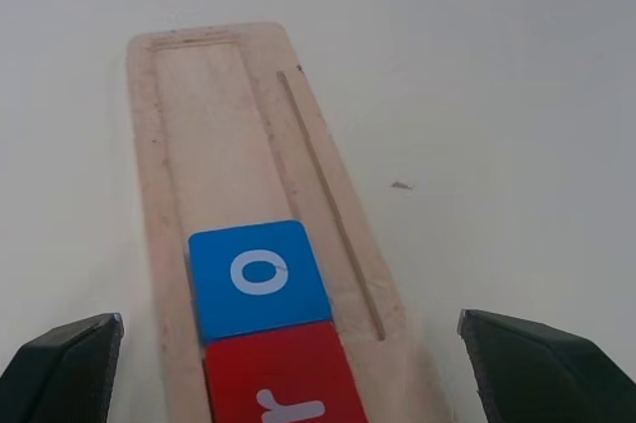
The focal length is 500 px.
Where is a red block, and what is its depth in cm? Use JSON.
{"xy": [289, 416], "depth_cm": 10.8}
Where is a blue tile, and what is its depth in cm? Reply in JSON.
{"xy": [255, 272], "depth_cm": 12.9}
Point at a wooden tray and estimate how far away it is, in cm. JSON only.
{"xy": [235, 147], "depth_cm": 16.5}
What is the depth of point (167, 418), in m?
0.11
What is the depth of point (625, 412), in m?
0.06
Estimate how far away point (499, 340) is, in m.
0.09
